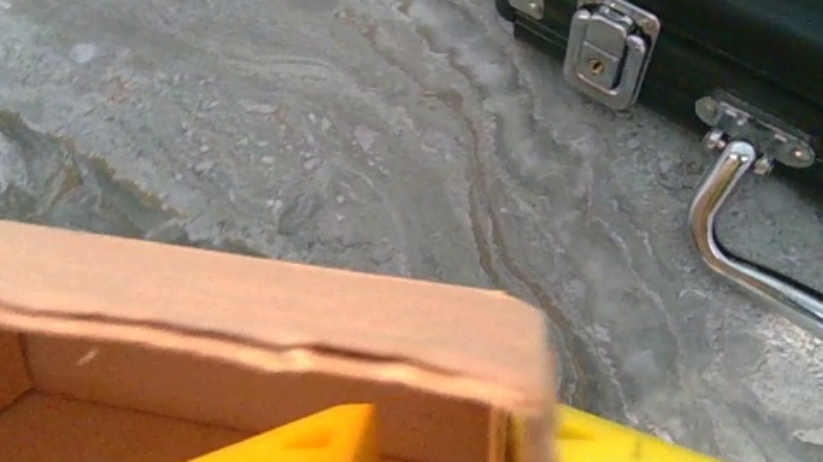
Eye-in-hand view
Right now, the handle @ (x=780, y=292) is 13.6 cm from the gripper tips.
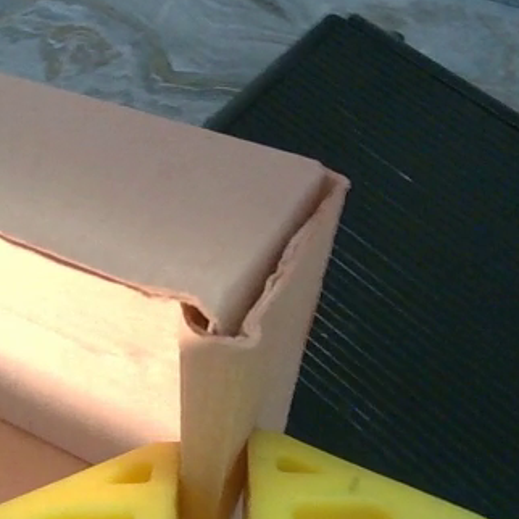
Right now, the box @ (x=12, y=152) is 5.4 cm from the gripper tips.
